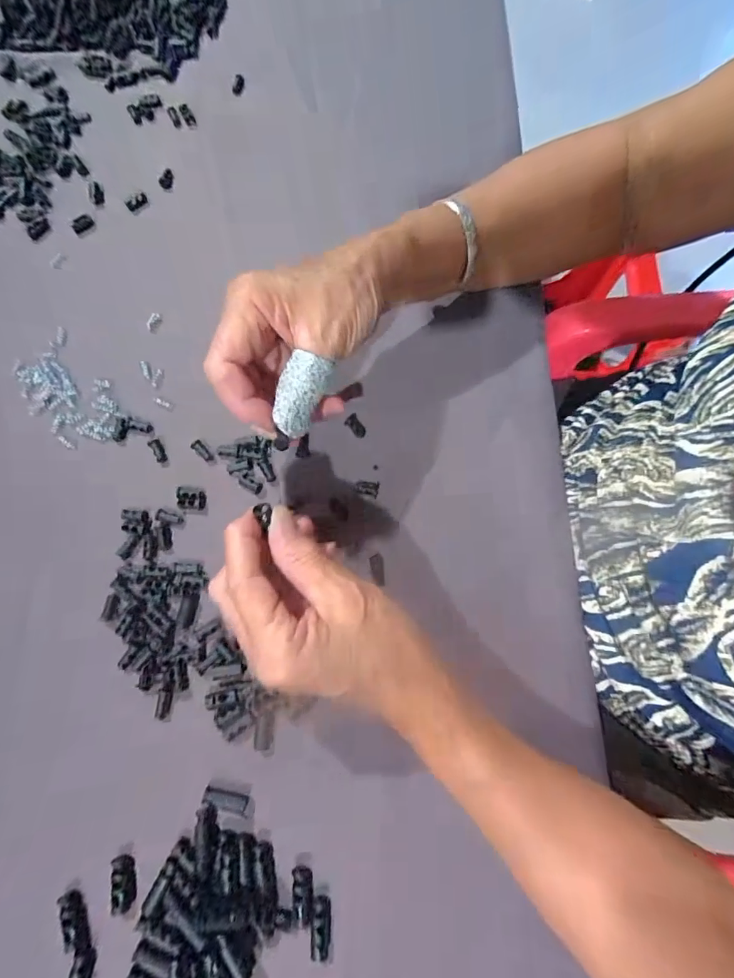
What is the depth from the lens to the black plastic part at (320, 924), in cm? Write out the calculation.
Edges: (320, 894), (320, 963)
Actual span across the view ≈ 3.6 cm
Apparent span = 963 − 894 = 69 px
Focal length ≈ 450 px
Distance from the camera = focal length × actual span ÷ apparent span = 450 × 3.6 ÷ 69 = 23.5 cm
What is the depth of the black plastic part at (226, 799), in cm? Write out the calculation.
Edges: (203, 794), (249, 806)
Actual span across the view ≈ 2.6 cm
Apparent span = √((249 − 203)² + (806 − 794)²) = 48 px
Distance from the camera = focal length × actual span ÷ apparent span = 450 × 2.6 ÷ 48 = 24.4 cm
